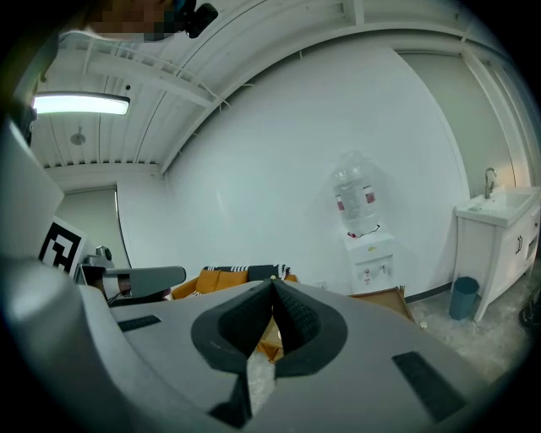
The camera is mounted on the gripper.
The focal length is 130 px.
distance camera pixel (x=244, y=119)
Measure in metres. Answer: 1.231 metres
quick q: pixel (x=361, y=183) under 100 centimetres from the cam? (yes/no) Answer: Yes
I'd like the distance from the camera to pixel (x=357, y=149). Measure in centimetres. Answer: 81.1 centimetres
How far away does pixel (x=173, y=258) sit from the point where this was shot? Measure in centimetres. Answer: 218.1 centimetres
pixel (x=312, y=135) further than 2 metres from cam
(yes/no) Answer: No
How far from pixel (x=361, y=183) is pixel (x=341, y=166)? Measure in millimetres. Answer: 180 millimetres
